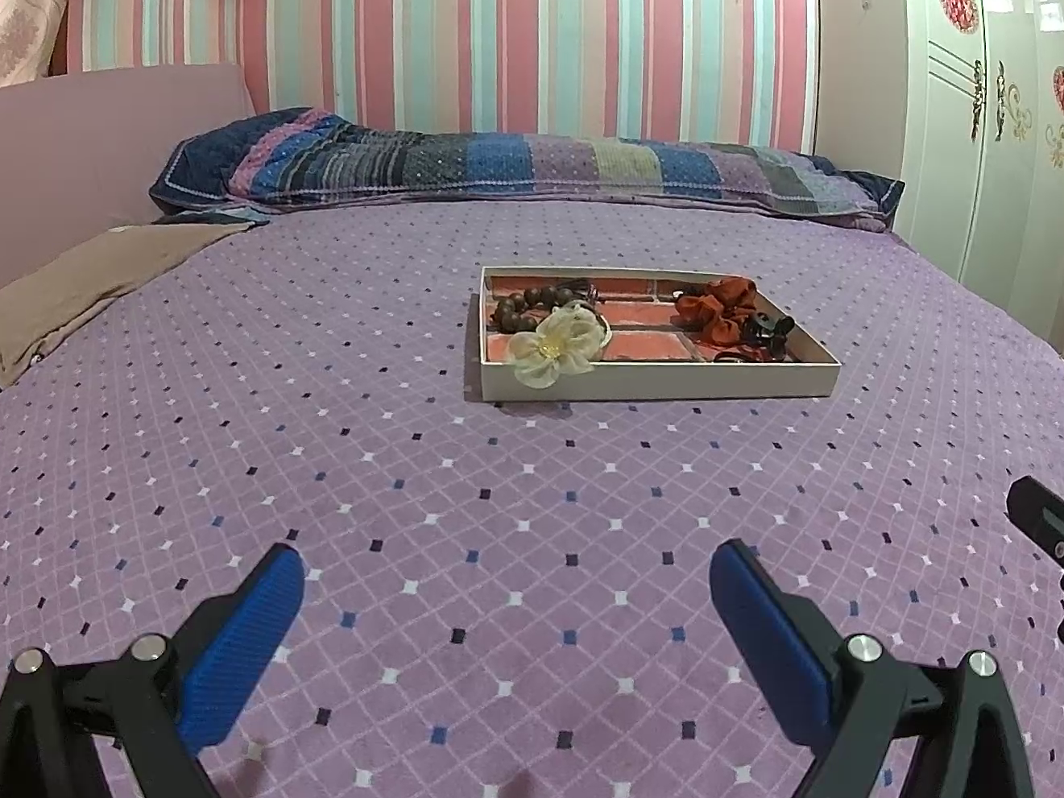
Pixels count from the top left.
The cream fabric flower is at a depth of 0.372 meters.
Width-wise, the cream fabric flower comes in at 0.048 meters.
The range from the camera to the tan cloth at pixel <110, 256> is 0.752 meters.
